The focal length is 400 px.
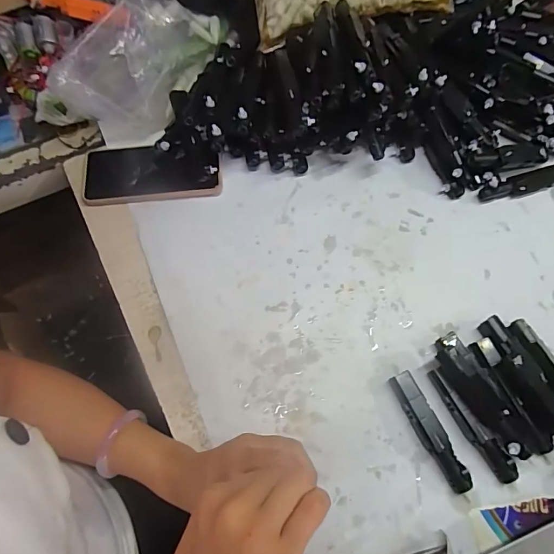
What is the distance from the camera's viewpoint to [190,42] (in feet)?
1.727

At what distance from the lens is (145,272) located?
463 millimetres

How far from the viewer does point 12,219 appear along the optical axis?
88.3 centimetres

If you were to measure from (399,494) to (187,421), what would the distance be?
219 mm

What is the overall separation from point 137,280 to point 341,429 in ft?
0.913

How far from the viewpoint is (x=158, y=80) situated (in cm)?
50.3

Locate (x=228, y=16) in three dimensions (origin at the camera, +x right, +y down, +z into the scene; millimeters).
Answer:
(-61, -331, 536)

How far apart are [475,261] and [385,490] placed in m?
0.275

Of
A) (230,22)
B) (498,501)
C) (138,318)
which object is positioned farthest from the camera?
(230,22)

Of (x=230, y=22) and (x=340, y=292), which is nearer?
(x=340, y=292)

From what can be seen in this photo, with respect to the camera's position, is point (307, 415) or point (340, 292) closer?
point (307, 415)

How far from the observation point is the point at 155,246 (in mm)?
474

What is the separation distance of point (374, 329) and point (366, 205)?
0.525 ft

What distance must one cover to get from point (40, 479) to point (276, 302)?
0.867 feet

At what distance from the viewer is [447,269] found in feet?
1.495

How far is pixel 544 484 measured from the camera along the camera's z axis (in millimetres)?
350

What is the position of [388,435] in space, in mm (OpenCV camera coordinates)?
(114, 161, 385)

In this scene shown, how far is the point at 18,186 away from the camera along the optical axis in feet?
1.750

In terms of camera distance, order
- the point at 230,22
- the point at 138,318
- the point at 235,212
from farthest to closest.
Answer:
the point at 230,22, the point at 235,212, the point at 138,318

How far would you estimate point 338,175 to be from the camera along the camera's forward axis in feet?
1.689

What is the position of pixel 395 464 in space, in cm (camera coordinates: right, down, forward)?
(11.8, 18.6, 37.3)

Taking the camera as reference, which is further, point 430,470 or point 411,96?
point 411,96

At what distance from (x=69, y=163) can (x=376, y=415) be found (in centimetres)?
48.2
